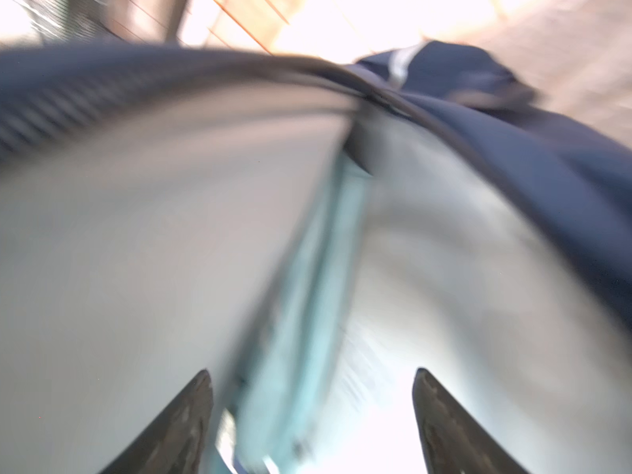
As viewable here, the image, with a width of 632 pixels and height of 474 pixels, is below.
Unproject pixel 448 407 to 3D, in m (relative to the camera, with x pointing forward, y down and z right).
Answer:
(0.075, 0.044, 0.037)

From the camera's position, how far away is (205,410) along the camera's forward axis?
88mm

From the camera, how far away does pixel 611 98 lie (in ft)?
0.59

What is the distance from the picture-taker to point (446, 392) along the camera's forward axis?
0.260 ft

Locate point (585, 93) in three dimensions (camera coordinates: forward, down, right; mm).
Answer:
(192, -97, 194)

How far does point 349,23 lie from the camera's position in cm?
35.3

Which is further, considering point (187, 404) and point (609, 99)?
point (609, 99)

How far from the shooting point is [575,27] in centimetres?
21.2

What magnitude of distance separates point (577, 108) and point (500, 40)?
0.388ft

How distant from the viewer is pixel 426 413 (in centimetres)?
8.6

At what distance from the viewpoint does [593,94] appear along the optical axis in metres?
0.19

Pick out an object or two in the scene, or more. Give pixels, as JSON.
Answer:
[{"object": "blue pouch", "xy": [311, 267]}]

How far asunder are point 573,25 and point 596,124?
0.315ft

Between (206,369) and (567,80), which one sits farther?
(567,80)

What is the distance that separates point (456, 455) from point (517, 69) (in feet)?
0.96

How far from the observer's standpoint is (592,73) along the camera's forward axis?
19.3 cm

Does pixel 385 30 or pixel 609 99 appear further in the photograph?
pixel 385 30

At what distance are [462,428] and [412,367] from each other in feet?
0.37
